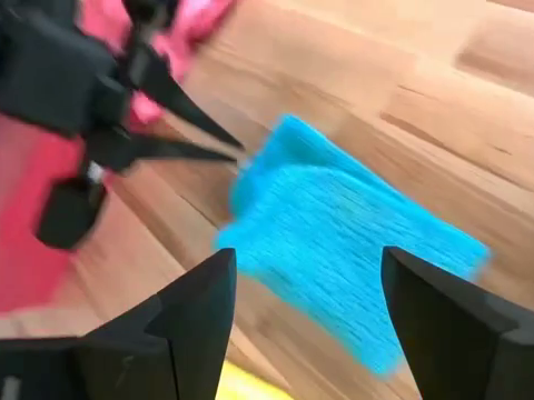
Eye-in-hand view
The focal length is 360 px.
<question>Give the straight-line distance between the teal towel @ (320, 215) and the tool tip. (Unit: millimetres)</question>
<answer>116</answer>
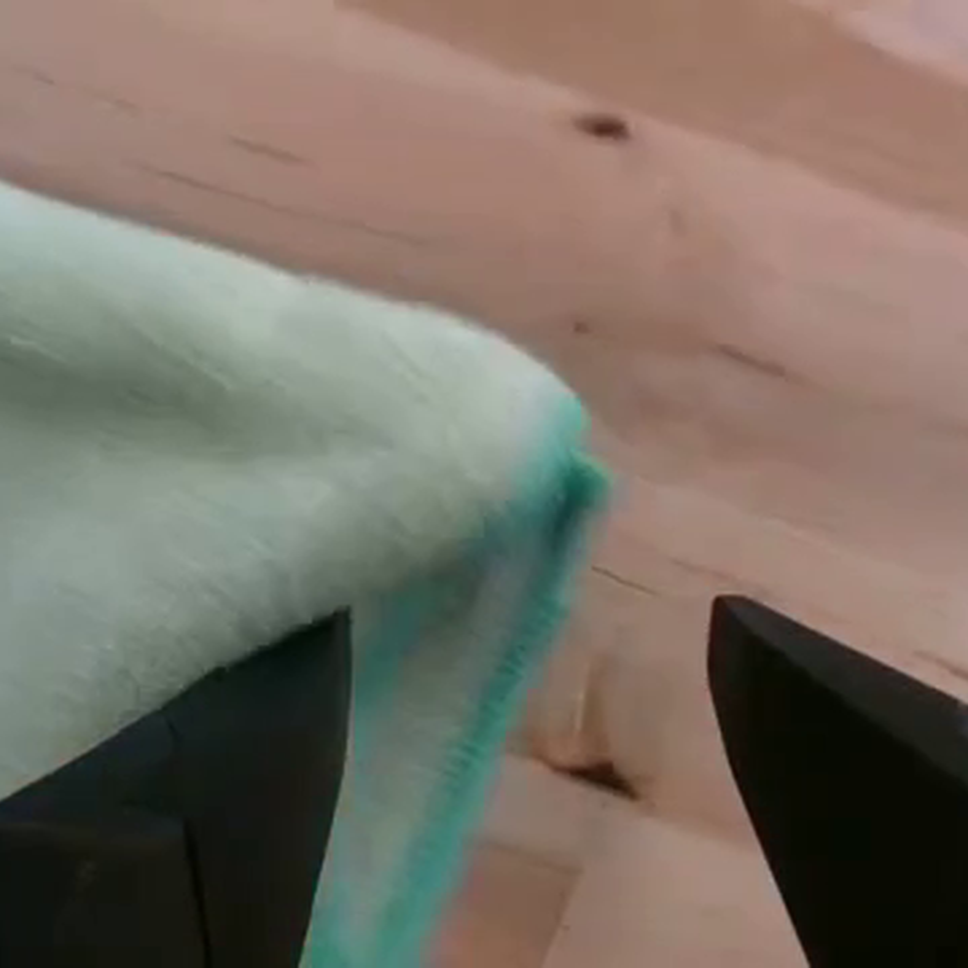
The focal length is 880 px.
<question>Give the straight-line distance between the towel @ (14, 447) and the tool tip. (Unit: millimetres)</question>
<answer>76</answer>
